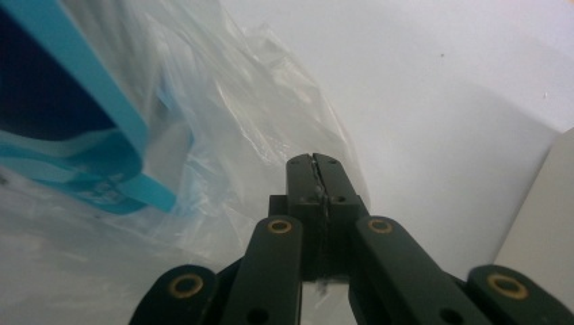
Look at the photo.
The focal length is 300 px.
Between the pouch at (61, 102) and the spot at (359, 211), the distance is 7.1 cm.
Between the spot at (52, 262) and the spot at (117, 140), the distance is 9.1 cm.
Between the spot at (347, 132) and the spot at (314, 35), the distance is 7.3 cm.
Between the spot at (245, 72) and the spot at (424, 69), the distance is 11.5 cm.
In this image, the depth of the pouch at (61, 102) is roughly 5.4 cm.
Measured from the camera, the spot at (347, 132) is 16.4 cm away.
